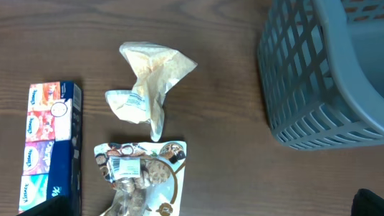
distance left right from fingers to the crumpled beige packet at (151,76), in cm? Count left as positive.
5.2
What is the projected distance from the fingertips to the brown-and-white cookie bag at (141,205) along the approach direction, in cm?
20.8
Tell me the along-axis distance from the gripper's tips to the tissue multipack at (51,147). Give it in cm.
24.8
